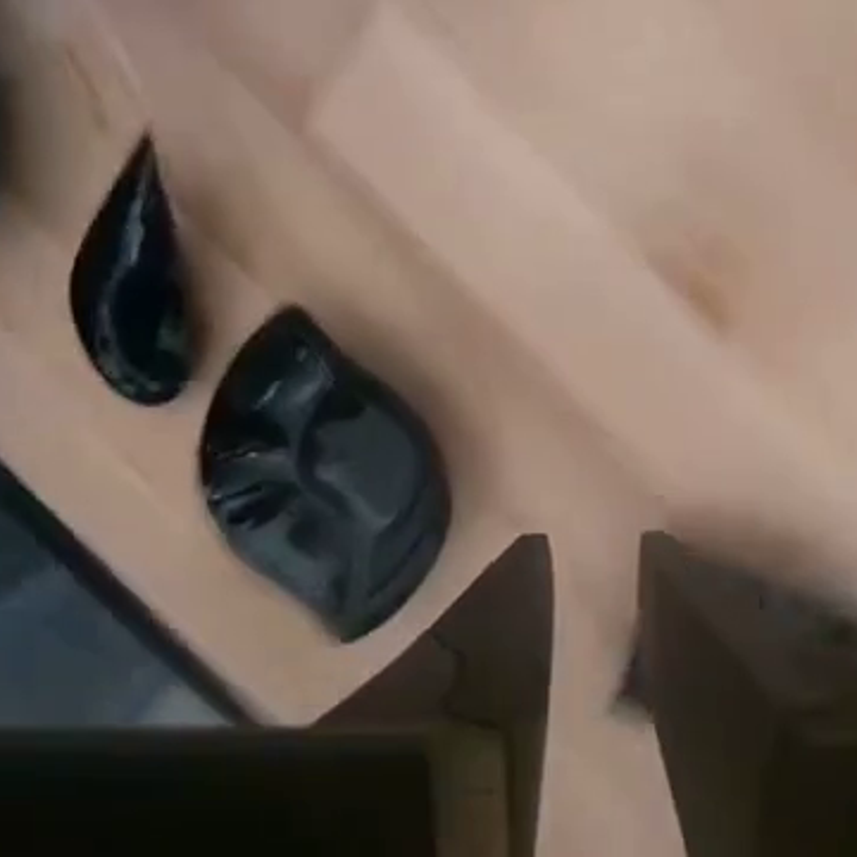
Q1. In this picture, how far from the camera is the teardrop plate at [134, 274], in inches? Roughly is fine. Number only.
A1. 9

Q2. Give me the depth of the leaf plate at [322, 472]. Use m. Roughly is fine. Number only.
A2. 0.23

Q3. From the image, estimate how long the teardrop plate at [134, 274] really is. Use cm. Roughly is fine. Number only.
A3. 7

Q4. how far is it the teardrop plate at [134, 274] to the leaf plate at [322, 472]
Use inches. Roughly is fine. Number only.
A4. 3

